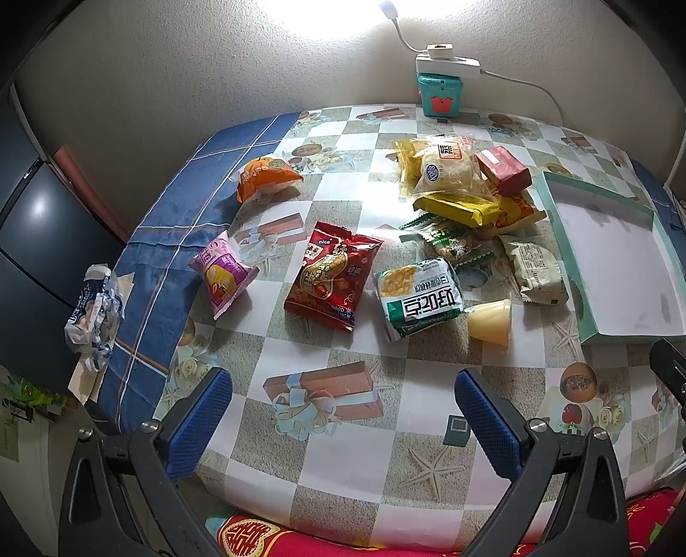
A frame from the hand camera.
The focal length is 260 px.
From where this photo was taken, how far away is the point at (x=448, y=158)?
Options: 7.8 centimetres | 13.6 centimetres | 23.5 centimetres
23.5 centimetres
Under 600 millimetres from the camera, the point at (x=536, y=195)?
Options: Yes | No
Yes
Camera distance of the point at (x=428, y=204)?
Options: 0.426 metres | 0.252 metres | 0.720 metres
0.252 metres
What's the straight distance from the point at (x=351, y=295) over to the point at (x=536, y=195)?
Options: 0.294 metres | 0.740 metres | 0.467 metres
0.294 metres
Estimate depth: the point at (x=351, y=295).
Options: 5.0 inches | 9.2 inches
9.2 inches
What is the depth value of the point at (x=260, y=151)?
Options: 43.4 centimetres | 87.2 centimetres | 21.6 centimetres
43.4 centimetres
